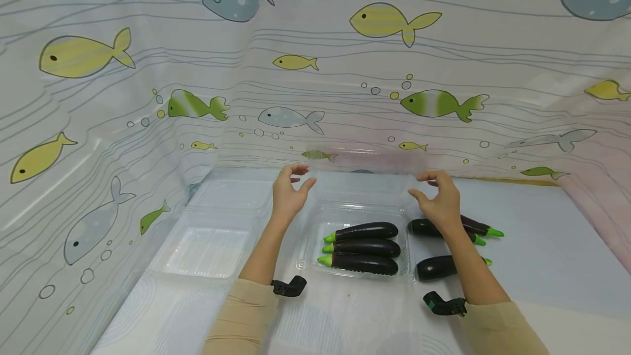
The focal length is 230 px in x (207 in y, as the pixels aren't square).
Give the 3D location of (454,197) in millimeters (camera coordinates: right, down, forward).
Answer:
(243, 39, 417)

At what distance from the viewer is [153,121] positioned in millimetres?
454

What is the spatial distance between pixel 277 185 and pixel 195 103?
287 mm

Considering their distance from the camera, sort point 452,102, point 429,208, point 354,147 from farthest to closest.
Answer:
point 354,147, point 452,102, point 429,208

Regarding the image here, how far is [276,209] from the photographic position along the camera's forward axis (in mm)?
422

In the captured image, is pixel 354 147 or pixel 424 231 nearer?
pixel 424 231

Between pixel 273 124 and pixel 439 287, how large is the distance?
0.543 meters

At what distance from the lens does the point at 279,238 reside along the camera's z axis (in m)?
0.411

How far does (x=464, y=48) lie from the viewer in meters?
0.422

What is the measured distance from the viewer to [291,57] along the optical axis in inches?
18.10

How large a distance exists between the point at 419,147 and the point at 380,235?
26.5 centimetres

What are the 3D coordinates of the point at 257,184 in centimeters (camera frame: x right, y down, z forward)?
(-18.1, 2.3, 66.9)

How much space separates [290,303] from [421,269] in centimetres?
27.0

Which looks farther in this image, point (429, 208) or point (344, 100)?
point (344, 100)

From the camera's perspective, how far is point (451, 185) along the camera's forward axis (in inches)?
16.79

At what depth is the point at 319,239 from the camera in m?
0.541

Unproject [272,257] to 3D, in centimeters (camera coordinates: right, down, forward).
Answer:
(-8.3, 15.6, 40.3)

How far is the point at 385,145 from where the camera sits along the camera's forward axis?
0.598m

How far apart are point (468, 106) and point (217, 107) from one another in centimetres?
54.0

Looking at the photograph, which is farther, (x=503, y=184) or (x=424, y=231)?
(x=503, y=184)

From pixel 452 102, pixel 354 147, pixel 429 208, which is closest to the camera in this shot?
pixel 429 208

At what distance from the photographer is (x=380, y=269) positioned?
1.548 feet

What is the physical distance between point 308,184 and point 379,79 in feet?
0.923
